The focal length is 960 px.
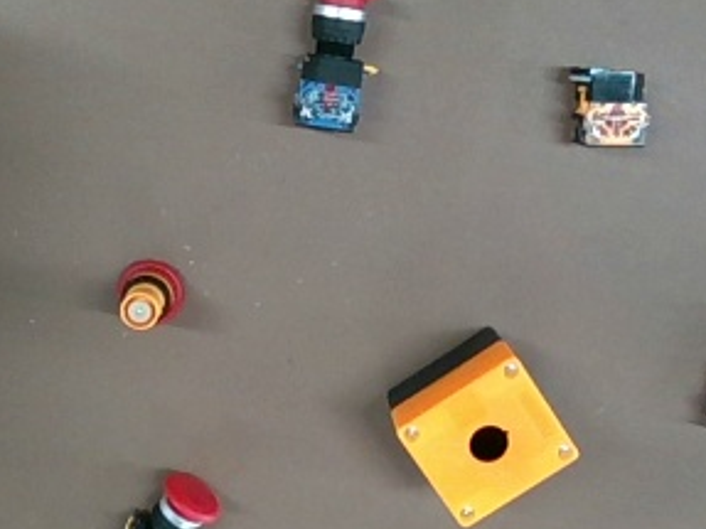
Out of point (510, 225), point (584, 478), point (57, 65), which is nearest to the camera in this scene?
point (57, 65)

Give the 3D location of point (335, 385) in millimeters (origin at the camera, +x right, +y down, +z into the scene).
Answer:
(-11, 73, 579)

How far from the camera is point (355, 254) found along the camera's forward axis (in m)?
0.564

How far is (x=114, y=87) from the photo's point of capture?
0.535m

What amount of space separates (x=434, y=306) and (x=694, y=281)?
160mm

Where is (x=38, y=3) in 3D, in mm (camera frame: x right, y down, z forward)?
(-174, -144, 523)

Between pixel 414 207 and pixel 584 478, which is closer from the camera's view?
pixel 414 207

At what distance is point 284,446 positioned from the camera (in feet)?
1.919

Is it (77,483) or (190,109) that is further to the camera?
(77,483)

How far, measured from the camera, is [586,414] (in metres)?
0.594

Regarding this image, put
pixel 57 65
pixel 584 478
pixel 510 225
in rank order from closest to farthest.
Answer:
pixel 57 65
pixel 510 225
pixel 584 478

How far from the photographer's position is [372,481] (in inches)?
23.37

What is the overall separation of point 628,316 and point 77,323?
0.331m

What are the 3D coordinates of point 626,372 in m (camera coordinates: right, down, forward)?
(0.168, 0.067, 0.590)

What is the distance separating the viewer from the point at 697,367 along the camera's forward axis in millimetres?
593

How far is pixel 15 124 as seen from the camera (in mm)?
536

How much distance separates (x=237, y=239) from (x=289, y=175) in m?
0.048

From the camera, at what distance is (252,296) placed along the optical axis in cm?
56.5

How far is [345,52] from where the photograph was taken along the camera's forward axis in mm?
519

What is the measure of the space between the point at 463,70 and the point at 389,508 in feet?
0.891

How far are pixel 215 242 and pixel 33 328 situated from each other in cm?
12.0

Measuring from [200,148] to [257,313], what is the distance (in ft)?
0.336

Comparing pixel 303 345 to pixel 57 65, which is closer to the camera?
pixel 57 65
